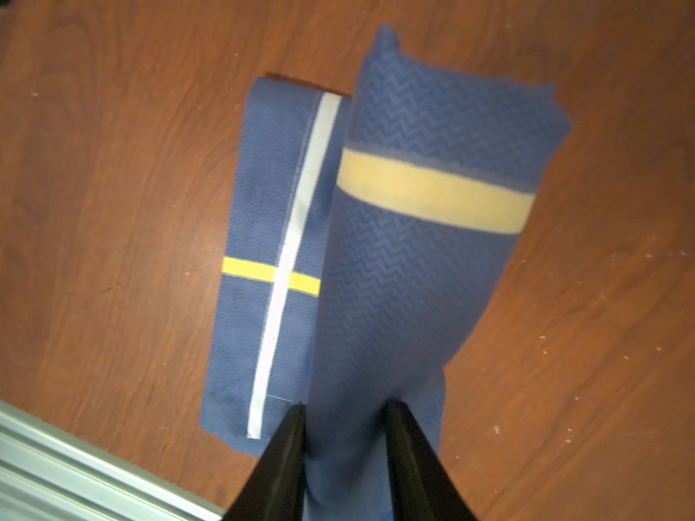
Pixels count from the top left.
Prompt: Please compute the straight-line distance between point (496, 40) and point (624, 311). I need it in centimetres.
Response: 16.0 cm or so.

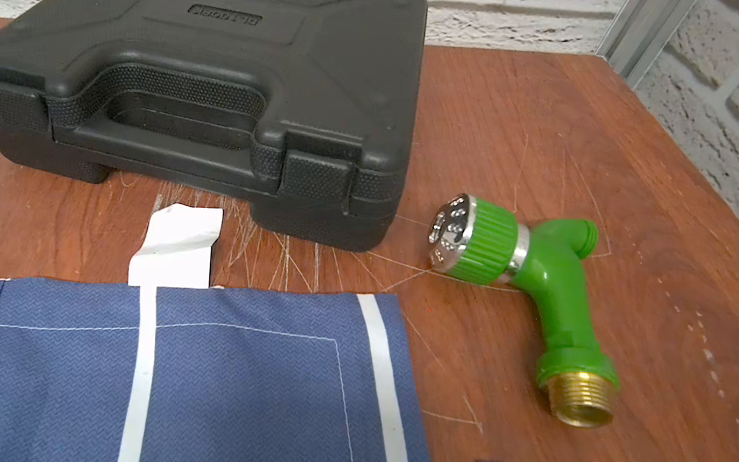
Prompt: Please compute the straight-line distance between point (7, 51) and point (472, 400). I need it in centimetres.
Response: 27.3 cm or so.

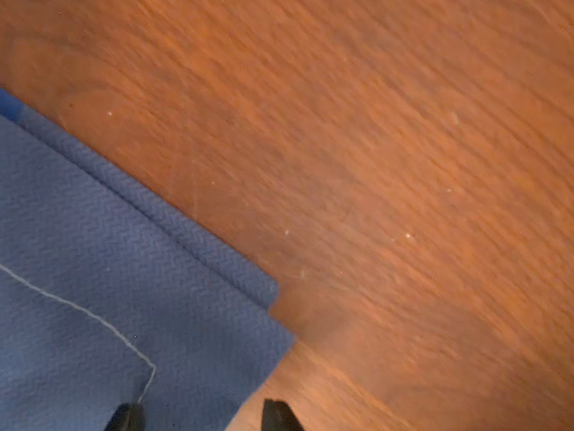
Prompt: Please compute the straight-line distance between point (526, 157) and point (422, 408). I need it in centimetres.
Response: 7.7 cm or so.

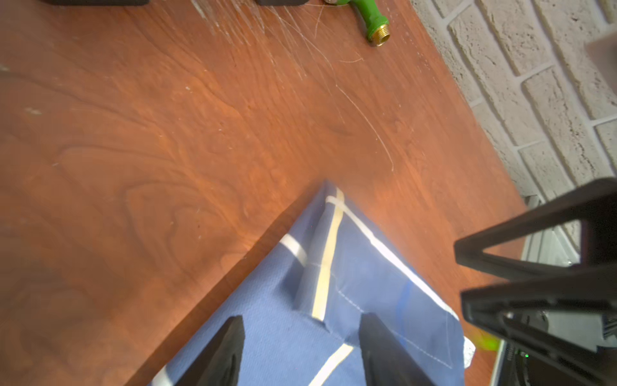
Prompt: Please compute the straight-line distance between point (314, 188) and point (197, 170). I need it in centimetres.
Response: 10.0 cm or so.

